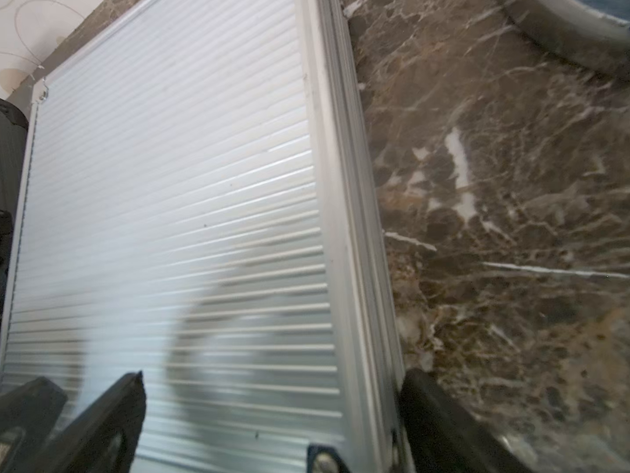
In the end effector's frame, what is the left/right and up/down move toward the ribbed silver case @ <171, 184>? Roughly is fine.
left: 42 millimeters, up: 46 millimeters
Going 40 millimeters along the direction the fingers point: short of the ribbed silver case @ <171, 184> still?
yes
